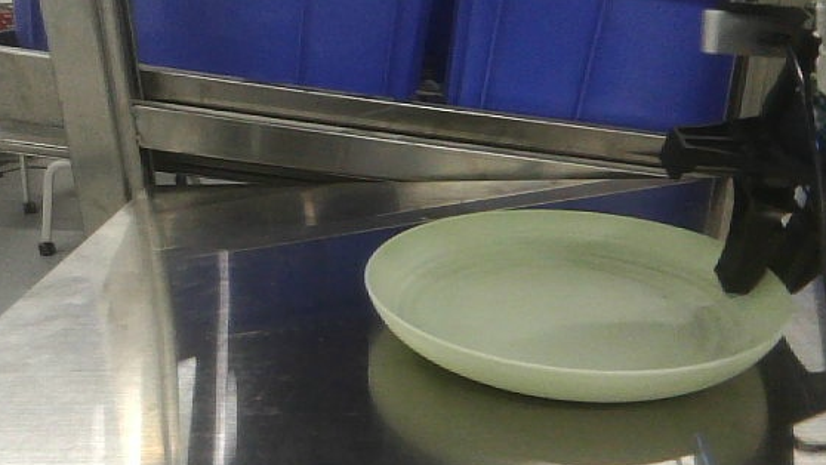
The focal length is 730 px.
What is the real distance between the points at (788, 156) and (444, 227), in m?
0.210
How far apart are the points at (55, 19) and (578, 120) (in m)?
0.505
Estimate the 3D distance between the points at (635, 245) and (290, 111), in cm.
38.7
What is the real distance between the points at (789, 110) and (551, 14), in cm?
42.5
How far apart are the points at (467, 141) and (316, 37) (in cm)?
22.6
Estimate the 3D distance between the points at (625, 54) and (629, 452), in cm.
53.3
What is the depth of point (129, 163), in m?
0.697
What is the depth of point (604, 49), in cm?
73.6
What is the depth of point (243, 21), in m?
0.805
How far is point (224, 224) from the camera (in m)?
0.730
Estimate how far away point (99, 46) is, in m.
0.656
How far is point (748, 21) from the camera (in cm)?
38.7
